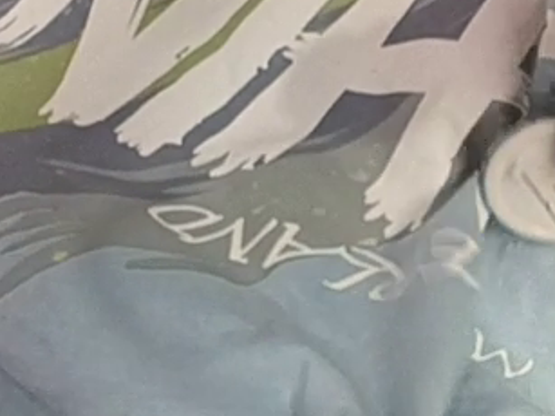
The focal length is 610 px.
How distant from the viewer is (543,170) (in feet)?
0.468

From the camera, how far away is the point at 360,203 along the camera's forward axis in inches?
6.04

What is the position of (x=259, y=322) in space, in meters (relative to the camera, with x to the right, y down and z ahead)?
(-0.004, 0.026, 0.138)

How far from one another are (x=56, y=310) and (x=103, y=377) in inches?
0.94

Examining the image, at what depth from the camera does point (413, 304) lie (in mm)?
136

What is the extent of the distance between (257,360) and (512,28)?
11.4cm

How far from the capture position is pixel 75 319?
5.55 inches

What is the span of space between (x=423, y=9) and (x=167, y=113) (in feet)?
0.279

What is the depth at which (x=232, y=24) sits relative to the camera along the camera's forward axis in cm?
19.5

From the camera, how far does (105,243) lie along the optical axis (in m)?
0.159

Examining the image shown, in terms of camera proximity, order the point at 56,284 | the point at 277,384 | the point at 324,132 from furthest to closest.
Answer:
the point at 324,132, the point at 56,284, the point at 277,384

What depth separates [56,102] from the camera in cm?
19.0

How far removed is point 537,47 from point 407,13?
0.142ft

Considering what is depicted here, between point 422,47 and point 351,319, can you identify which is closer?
point 351,319

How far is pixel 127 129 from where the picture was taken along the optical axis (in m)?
0.183

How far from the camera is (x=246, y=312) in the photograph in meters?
0.140

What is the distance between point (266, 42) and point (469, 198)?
8.5 cm

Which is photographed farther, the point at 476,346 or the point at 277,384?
the point at 476,346

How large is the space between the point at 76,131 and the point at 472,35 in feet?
0.406

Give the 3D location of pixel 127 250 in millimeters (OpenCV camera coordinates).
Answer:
(-40, 11, 157)

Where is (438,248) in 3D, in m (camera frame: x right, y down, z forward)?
(0.038, 0.010, 0.141)

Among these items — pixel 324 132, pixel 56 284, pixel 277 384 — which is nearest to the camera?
pixel 277 384

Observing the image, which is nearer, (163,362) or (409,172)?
(163,362)
